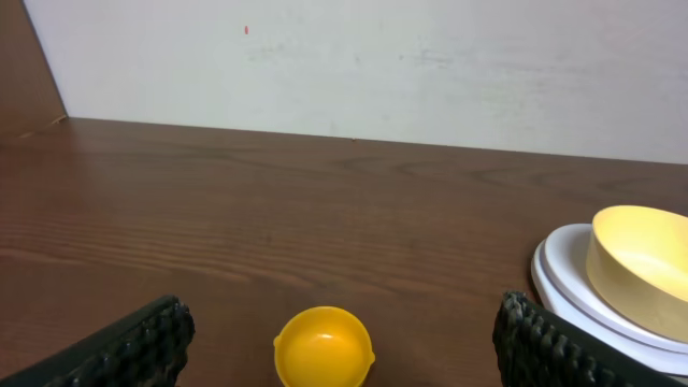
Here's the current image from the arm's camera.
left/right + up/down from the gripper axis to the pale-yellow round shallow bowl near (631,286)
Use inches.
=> right by 8.0 inches, down by 3.8 inches
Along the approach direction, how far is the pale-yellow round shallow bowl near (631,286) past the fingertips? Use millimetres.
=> approx. 122 millimetres
